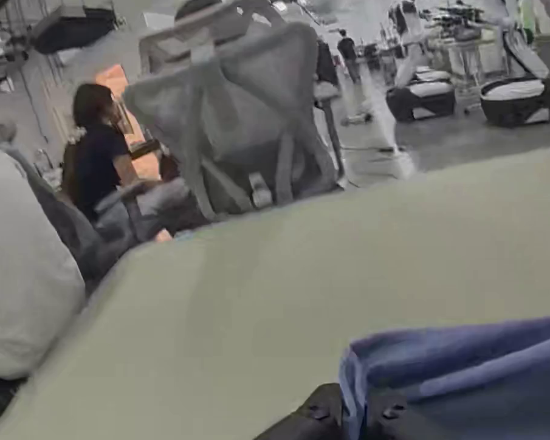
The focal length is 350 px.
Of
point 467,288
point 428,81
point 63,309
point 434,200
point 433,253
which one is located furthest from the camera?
point 428,81

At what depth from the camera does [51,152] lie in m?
6.468

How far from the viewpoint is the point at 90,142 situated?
1.387m

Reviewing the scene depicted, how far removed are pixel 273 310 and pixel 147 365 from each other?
243 millimetres

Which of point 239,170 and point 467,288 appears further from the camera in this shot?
point 239,170

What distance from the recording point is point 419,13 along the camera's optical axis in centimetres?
272.4

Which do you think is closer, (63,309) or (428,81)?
(63,309)

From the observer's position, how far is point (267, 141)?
37.58 inches

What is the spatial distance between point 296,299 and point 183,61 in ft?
1.975

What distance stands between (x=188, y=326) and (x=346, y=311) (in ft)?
0.953

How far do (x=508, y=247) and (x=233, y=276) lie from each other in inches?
20.55

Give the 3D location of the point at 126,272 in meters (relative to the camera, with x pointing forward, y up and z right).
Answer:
(0.958, -0.144, -0.437)

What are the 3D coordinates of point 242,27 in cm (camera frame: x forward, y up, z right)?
(73.6, 44.5, -9.4)

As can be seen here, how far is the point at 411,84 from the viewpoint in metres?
3.165

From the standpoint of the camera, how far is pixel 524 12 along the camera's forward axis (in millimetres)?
1933

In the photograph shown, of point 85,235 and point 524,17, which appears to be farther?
point 524,17

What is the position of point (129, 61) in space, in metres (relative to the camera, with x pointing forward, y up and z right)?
(6.193, 3.123, -3.015)

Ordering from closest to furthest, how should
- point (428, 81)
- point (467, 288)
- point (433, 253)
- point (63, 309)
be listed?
1. point (467, 288)
2. point (433, 253)
3. point (63, 309)
4. point (428, 81)

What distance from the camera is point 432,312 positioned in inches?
16.32

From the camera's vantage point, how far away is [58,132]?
20.806ft

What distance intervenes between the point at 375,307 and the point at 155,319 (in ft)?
1.458

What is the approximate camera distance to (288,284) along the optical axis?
604 mm

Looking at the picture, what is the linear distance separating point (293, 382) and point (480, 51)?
373.2cm
